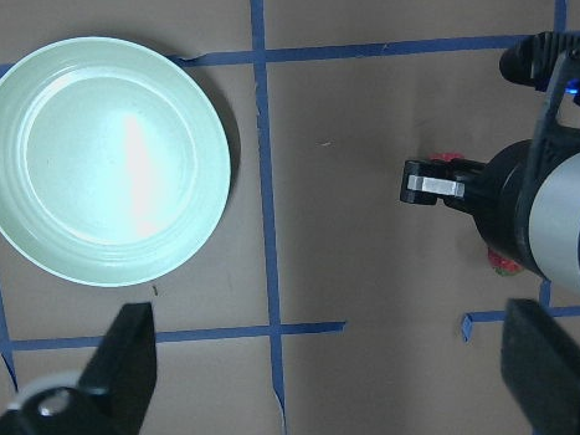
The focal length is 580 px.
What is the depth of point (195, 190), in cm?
47.2
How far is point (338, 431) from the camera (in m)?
0.54
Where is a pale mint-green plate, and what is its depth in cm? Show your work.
Location: (103, 170)
Edge pixels: (102, 37), (102, 285)
Size in the image = 285 - 37 = 248 px
True size ~ 19.9 cm
Distance = focal length * true size / size in the image = 580 * 19.9 / 248 = 46.5 cm
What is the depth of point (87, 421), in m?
0.10
